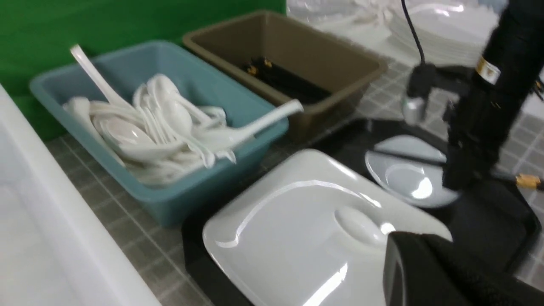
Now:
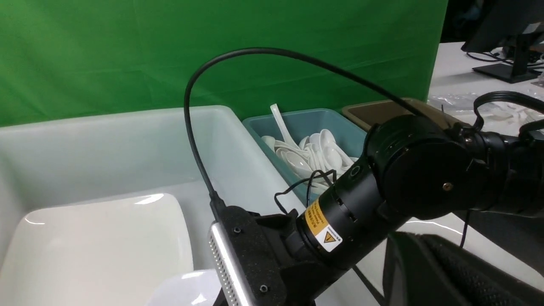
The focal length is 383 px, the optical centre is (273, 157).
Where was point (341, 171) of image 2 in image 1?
[192, 136]
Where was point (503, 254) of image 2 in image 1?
[398, 199]
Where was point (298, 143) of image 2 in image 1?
[130, 99]
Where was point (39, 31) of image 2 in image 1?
out of view
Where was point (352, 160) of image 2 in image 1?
[205, 112]
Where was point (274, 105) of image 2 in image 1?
[77, 49]
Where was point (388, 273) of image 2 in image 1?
on the gripper
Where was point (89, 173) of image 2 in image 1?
out of view
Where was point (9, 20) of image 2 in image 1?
out of view
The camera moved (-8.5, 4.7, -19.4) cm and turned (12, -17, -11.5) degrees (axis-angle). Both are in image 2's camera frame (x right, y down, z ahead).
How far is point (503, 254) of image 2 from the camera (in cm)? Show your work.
Same point in image 1: (398, 199)
Lens distortion: small
With the camera's turn undone = (398, 199) rotated by (-12, 17, 11.5) degrees = (531, 341)
Shift in y = 341 - 254 = 87 px
Pixels from centre = 341 - 157 = 184 px
Depth = (focal length * move down - pixels from centre * move ahead) / shift = (383 * 4.7 - 184 * (-19.4)) / 87 = (1800.1 - (-3569.6)) / 87 = 5369.7 / 87 = 61.7 cm
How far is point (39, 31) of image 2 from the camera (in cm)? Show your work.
Same point in image 1: out of view, so can't triangulate
Estimated depth: about 57.6 cm
